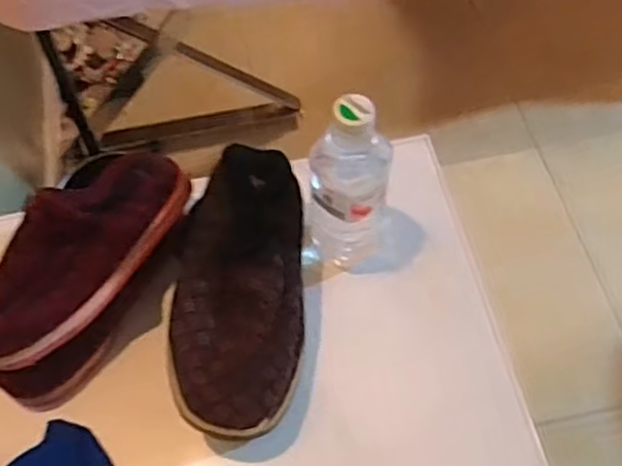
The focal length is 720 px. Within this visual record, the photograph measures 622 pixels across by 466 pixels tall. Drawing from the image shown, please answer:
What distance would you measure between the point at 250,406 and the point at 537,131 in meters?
1.342

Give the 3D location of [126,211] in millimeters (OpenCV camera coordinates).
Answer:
(-170, -19, 653)

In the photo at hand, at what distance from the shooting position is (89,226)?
0.643 metres

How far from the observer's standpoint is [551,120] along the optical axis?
5.608 feet

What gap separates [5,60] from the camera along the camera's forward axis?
1.379 m

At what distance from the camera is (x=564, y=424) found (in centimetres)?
140.1

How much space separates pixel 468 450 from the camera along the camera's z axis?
64.0cm

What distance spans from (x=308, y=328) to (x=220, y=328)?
12.1 centimetres

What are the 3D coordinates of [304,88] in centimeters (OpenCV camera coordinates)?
(-1.9, -37.1, 184.0)

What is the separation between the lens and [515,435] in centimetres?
64.1

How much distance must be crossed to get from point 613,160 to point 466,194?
37.2 centimetres

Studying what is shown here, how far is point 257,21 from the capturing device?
178.8 cm

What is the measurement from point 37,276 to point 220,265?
0.160 meters

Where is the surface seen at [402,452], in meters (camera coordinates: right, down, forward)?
(0.081, 0.198, 0.652)

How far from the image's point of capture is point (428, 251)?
732 mm

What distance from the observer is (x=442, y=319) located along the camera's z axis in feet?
2.260

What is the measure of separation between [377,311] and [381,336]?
25 mm
